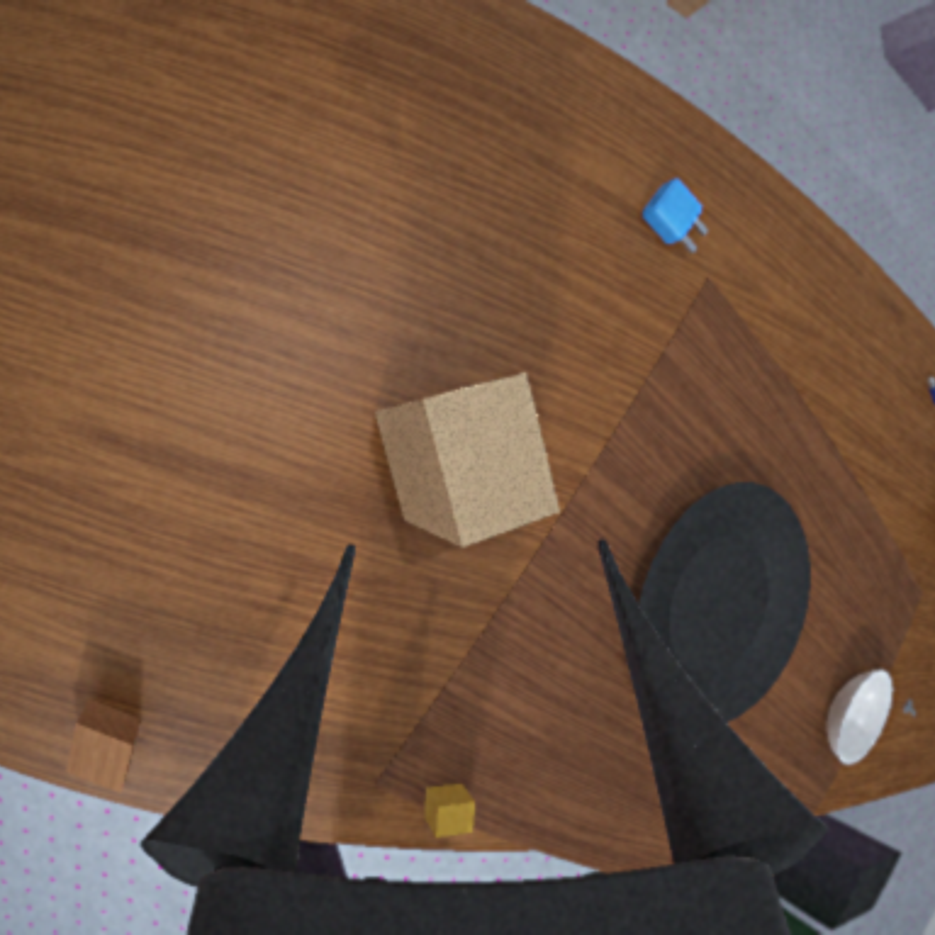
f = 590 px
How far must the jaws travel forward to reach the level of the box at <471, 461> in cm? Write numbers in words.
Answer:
seven centimetres
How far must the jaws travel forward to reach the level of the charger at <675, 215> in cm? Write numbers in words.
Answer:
twenty-seven centimetres
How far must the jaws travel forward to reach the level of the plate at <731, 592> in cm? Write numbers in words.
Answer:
eighteen centimetres
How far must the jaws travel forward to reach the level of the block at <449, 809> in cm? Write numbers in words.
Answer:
three centimetres
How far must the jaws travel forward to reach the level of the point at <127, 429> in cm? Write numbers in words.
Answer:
eleven centimetres
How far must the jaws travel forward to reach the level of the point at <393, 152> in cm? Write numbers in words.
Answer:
twenty-three centimetres
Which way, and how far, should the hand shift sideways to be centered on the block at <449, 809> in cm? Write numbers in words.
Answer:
left: two centimetres
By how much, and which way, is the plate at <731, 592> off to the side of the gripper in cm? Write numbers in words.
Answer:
right: twenty centimetres
